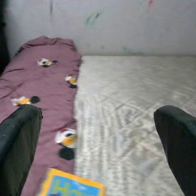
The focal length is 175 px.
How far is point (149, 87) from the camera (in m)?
0.955
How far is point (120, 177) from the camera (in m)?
0.501
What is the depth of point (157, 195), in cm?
45.5
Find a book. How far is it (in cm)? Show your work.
Location: (70, 192)
Opposite edges: (41, 186), (104, 186)
Size in the image = 104 - 41 = 63 px
Physical size ~ 16.7 cm
Distance = focal length * physical size / size in the image = 175 * 16.7 / 63 = 46.4 cm
